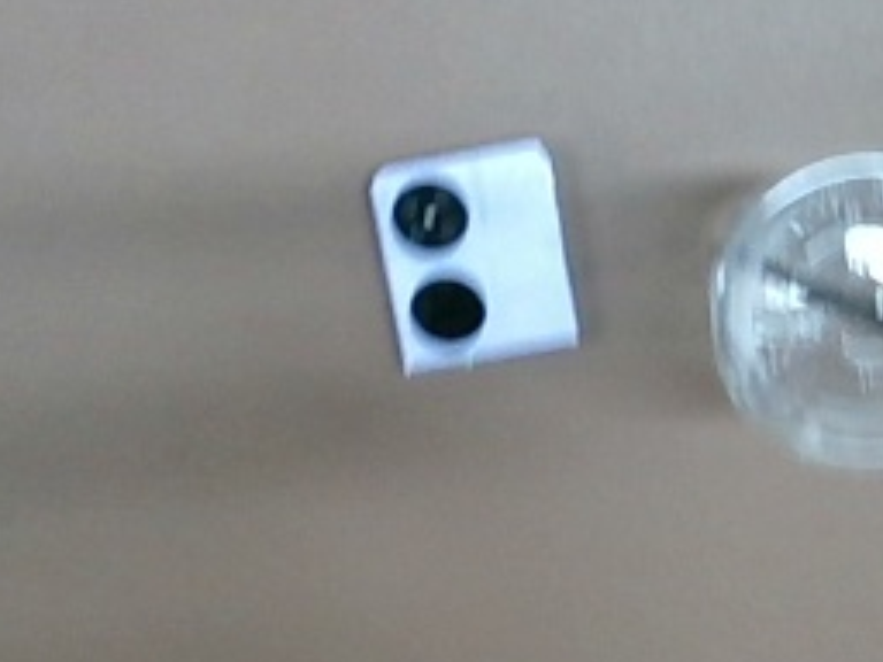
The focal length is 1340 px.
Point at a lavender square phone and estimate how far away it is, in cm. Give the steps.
Pixel: (481, 256)
Opposite edges: (456, 153), (494, 360)
Apparent size = √((494 − 456)² + (360 − 153)²) = 210 px
Physical size ≈ 8.9 cm
Distance = focal length × physical size ÷ apparent size = 1340 × 8.9 ÷ 210 = 56.8 cm
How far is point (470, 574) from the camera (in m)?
0.583
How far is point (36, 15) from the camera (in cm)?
55.8
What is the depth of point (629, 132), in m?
0.555
